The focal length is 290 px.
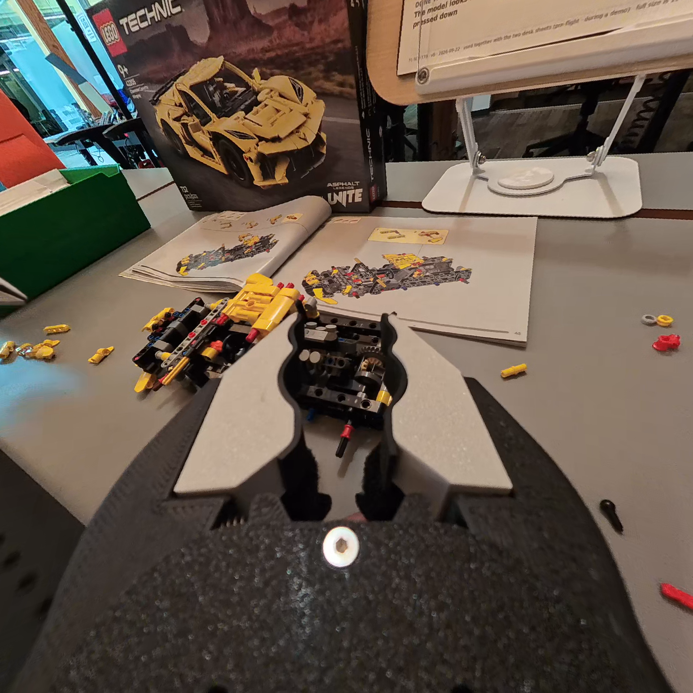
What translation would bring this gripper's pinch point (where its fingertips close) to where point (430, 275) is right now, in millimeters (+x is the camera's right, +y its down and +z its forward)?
(84, -55, 134)

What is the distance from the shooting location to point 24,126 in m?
0.997

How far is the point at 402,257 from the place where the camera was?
1.037 feet

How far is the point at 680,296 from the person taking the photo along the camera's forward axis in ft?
0.703

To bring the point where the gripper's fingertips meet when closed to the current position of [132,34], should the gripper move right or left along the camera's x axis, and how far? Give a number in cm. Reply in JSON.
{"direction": "left", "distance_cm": 27.9}

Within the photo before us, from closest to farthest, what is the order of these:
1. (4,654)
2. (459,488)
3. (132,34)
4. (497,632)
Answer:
(497,632) < (459,488) < (4,654) < (132,34)

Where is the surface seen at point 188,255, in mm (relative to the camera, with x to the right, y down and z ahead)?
(-231, -134, 426)

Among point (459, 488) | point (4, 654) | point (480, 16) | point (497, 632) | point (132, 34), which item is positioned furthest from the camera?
point (132, 34)

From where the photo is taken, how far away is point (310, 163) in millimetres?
394

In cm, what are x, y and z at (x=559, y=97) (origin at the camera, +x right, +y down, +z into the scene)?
(182.4, -213.7, 249.3)

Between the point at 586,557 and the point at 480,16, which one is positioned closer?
the point at 586,557

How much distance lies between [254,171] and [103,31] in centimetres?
25.2

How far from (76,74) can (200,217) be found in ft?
11.510

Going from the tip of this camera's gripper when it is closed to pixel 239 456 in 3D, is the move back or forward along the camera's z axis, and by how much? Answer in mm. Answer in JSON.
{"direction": "back", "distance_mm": 83}

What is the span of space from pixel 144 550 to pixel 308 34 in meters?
0.436

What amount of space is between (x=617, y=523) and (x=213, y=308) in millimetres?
313

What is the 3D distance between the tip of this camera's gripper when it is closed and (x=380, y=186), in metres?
0.346

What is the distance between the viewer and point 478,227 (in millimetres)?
327

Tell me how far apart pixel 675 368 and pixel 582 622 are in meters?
0.219

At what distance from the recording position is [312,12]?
288 mm

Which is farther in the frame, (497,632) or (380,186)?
(380,186)

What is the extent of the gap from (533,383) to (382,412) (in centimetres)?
10.3

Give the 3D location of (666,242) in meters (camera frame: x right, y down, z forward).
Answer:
(0.282, -0.092, 0.256)

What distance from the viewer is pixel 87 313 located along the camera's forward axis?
0.371m

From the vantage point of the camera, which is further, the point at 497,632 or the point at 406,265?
the point at 406,265

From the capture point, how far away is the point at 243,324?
0.233 metres

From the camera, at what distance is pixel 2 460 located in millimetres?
223
